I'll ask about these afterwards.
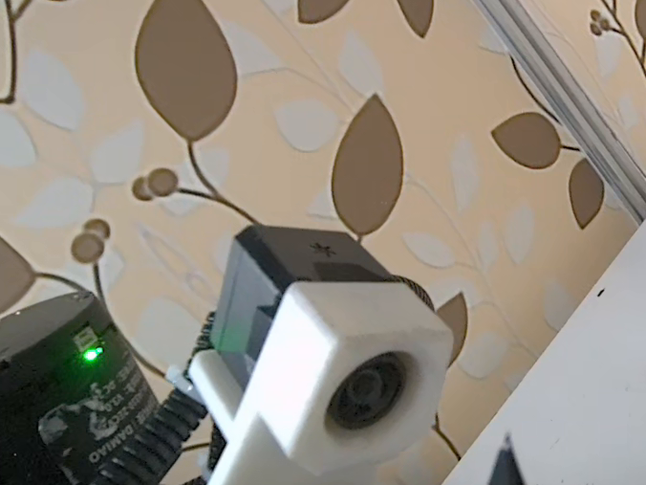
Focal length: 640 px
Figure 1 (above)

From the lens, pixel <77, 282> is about 70.5 centimeters away.
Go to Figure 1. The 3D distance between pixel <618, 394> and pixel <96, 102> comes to 56.9 centimeters.
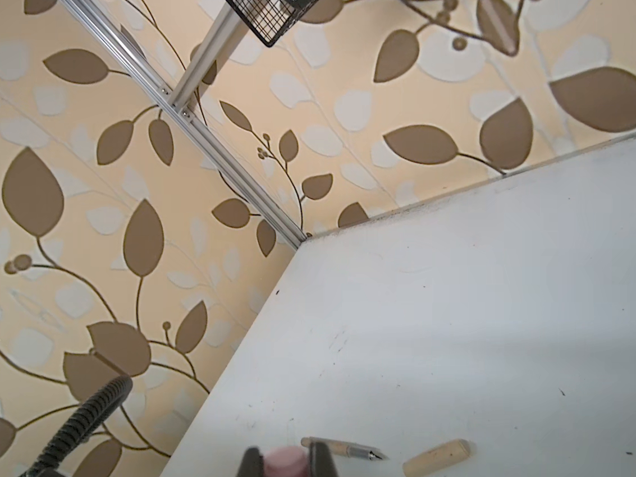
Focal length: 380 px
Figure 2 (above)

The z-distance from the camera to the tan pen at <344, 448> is 40.2 centimeters.
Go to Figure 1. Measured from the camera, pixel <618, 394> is 51.1 centimeters away.
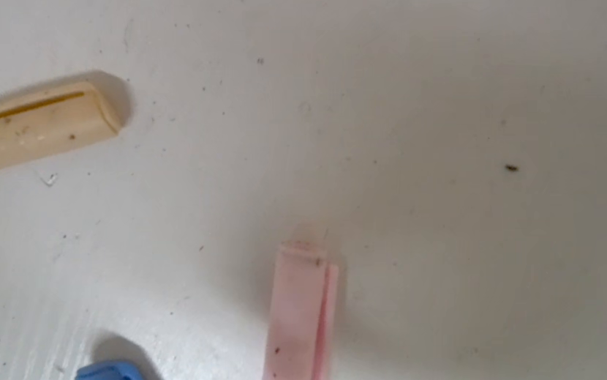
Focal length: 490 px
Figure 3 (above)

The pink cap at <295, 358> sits 13.7 centimeters from the camera.
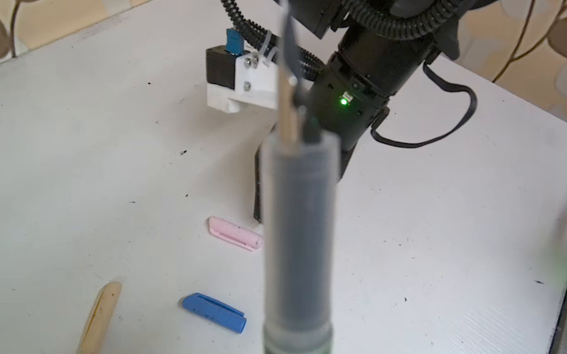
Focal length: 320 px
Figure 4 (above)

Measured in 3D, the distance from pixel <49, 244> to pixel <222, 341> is 19.1 centimeters.
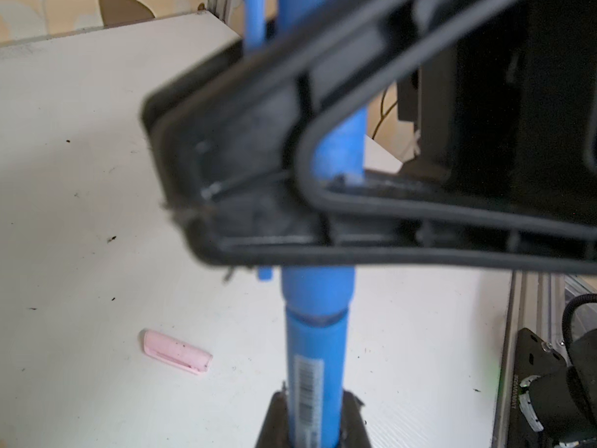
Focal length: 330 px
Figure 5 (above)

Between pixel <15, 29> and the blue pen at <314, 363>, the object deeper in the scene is pixel <15, 29>.
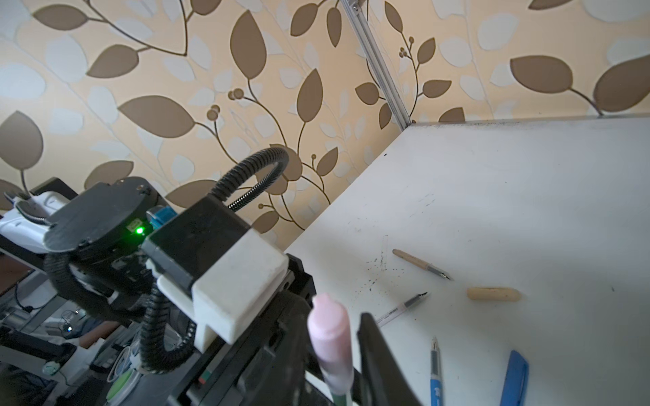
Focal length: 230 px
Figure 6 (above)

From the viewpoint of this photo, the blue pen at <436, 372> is 28.6 centimeters away.
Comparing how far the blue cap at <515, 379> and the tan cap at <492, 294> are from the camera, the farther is the tan cap.
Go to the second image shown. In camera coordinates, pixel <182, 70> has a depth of 76.2 centimeters.
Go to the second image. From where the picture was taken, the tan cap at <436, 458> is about 33.0 centimeters away.
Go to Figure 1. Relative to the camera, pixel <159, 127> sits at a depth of 73.4 centimeters.
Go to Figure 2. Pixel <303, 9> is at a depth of 38.2 centimeters.
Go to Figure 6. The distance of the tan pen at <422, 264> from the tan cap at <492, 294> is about 11.0 centimeters.
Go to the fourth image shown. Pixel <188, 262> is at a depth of 30.8 centimeters.
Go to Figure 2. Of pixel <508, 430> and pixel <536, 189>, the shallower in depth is pixel <508, 430>.
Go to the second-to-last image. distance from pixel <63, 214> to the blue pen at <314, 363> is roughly 34.8 centimeters
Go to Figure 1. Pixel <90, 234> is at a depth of 71.2 centimeters.
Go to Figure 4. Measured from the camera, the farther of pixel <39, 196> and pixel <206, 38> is pixel <206, 38>.
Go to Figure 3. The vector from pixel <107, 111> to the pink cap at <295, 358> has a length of 8.2 centimeters.
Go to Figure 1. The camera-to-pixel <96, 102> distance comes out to 72.7 centimeters.
